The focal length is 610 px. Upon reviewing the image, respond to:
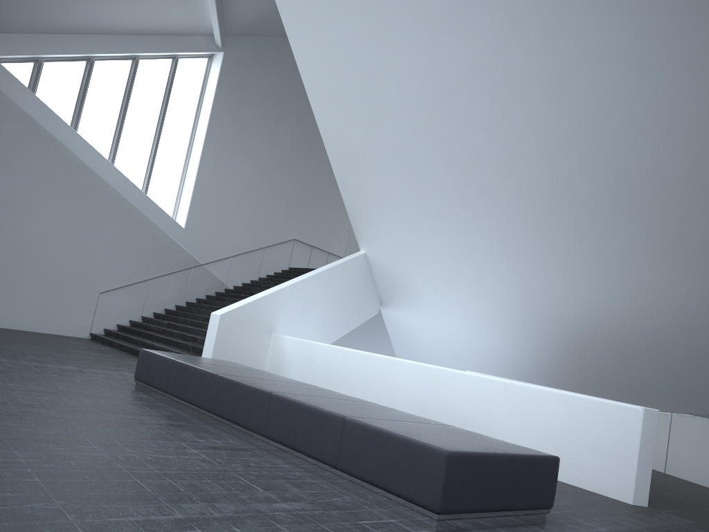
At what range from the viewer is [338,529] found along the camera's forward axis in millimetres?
3951

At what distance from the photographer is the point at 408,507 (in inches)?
176

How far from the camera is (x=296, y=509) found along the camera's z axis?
422cm

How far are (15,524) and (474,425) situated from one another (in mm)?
6681

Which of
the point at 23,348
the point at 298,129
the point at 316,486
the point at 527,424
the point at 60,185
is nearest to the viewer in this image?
the point at 316,486

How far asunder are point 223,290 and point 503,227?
11880 millimetres

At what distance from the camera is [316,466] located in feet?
17.6

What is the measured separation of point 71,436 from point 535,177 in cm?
749

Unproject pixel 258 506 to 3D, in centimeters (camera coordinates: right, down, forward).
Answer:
(-65, 161, 413)

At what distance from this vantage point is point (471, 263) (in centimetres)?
1289

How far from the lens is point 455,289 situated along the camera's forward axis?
14157mm

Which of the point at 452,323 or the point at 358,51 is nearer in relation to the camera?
the point at 358,51

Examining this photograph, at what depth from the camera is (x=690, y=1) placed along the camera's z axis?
6.26 m

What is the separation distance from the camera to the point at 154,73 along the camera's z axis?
60.3 ft

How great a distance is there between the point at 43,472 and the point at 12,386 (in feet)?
11.6

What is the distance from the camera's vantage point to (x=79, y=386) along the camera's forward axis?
7.93 meters

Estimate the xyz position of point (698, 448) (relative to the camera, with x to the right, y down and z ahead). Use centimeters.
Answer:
(569, 301, 1014)

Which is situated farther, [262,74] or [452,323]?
[262,74]

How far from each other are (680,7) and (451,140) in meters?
4.72

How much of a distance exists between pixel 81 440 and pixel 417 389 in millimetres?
5704

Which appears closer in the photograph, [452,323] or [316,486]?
[316,486]

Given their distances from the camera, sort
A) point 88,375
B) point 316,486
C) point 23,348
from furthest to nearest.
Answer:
point 23,348, point 88,375, point 316,486

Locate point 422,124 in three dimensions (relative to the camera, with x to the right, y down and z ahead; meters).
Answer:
(1.24, -2.57, 11.13)
